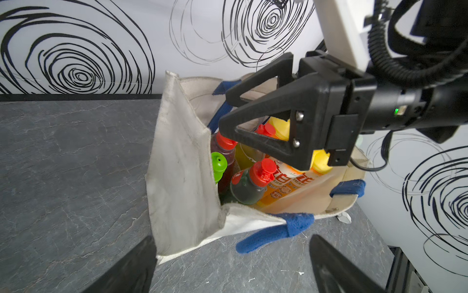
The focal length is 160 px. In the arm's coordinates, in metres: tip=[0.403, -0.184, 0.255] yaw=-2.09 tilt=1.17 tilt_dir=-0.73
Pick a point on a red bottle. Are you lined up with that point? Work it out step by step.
Red bottle: at (221, 144)
Where the gripper would land if lowered vertically: (165, 267)
Offset right in the picture ~ 0.015 m
Offset up in the picture ~ 0.115 m
Picture right, in the arm's axes = (cos(yaw), sin(yaw)) = (cos(-2.09), sin(-2.09)) = (-0.496, -0.868)
Picture up, in the arm's axes = (-sin(yaw), cos(yaw)) = (0.868, -0.496)
Move = offset right * picture right + offset up * picture up = 0.015 * (-0.496, -0.868) + 0.115 * (0.868, -0.496) = (0.092, -0.070) m
Target = tip + move = (0.403, -0.184) + (0.092, -0.070) = (0.495, -0.254) m
Distance to move = sqrt(0.092**2 + (-0.070)**2) = 0.116 m
Lined up (within 0.02 m)? 0.116 >= 0.02, so no
